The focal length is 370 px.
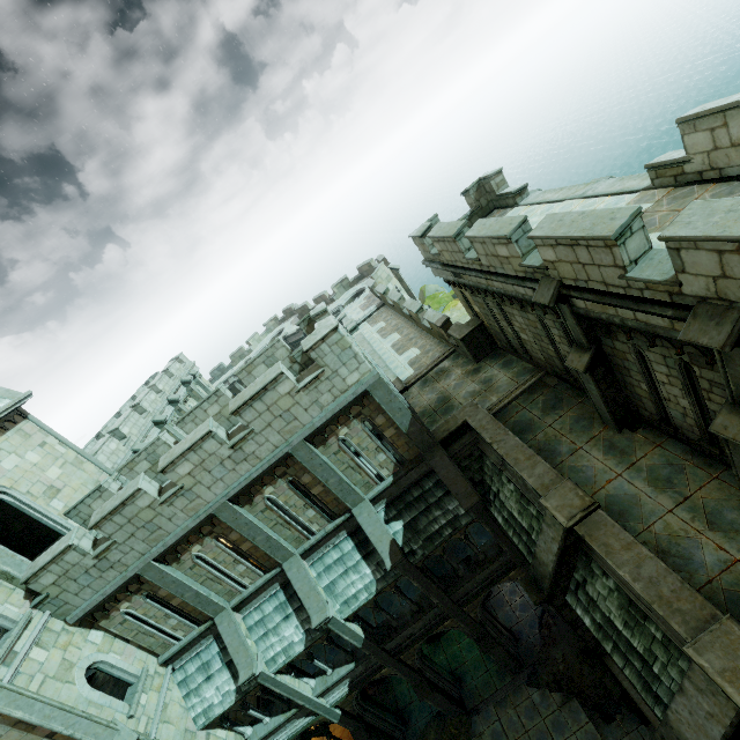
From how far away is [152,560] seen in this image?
1205 cm

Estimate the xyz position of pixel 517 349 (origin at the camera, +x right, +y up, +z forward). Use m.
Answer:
(5.70, 0.78, 14.30)

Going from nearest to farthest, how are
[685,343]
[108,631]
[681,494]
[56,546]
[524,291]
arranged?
[685,343] < [681,494] < [524,291] < [56,546] < [108,631]

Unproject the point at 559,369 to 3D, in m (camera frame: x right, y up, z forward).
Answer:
(6.19, 0.02, 12.11)

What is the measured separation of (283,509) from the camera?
13047 millimetres

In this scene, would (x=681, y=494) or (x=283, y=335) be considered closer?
(x=681, y=494)

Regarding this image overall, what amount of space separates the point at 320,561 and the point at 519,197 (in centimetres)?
1521

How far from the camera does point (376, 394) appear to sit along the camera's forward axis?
38.6 feet

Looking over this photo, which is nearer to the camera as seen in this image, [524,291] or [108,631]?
[524,291]

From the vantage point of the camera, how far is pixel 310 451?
11938 mm

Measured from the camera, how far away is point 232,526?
482 inches

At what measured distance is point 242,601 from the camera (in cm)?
1354

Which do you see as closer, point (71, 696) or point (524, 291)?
point (524, 291)

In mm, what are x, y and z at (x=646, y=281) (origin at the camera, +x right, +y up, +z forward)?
(4388, 1402, 5863)

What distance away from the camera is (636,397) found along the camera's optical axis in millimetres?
9148

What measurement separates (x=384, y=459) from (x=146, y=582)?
29.7 ft

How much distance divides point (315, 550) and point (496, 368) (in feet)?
32.7

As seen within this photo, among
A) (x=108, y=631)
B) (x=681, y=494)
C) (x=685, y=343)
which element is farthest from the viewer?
(x=108, y=631)

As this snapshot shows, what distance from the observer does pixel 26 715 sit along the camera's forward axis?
10016 millimetres

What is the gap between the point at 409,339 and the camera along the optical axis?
75.7 ft

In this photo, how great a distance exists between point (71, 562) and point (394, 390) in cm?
1142

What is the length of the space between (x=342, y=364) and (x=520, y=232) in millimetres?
5915

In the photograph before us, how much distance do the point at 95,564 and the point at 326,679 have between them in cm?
941
